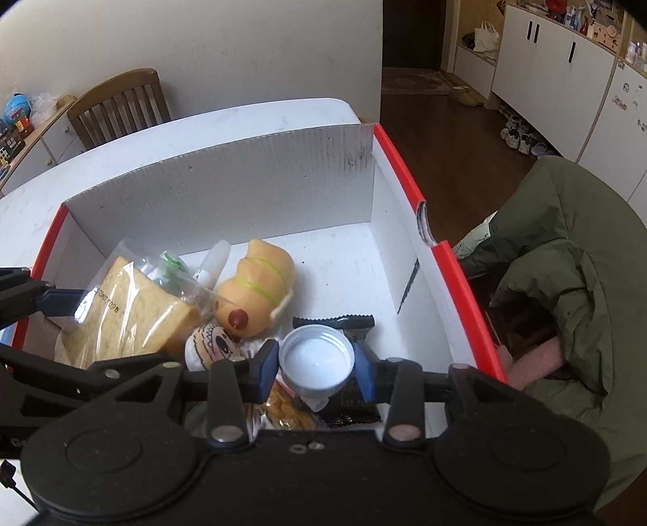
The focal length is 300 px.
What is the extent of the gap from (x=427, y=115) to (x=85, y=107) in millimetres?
2045

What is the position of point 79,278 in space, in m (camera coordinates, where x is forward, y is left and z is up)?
(0.209, 0.216, -0.001)

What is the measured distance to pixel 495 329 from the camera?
52.8cm

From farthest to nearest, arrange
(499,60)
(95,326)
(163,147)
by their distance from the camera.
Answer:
(499,60) > (163,147) > (95,326)

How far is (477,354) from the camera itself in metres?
0.112

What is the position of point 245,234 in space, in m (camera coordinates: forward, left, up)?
(0.275, 0.068, 0.039)

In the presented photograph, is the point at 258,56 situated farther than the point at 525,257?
Yes

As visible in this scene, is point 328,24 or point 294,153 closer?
point 294,153

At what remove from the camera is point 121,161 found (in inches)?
16.20

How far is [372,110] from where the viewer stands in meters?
1.172

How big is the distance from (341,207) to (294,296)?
89 mm

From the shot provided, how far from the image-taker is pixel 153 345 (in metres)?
0.149

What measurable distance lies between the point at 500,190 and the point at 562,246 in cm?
130.2

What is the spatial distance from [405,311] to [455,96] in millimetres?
2535

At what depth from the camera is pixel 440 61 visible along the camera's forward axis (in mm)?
2217

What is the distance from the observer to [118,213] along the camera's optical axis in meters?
0.221

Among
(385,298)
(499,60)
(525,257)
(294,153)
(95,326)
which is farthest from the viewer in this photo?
(499,60)

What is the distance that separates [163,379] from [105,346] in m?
0.103

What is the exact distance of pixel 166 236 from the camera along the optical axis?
25.5cm

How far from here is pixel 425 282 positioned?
0.528 feet

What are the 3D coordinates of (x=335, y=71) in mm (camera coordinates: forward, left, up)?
(997, -67, 815)

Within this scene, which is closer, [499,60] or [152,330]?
[152,330]

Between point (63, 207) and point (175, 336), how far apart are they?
6.93 inches
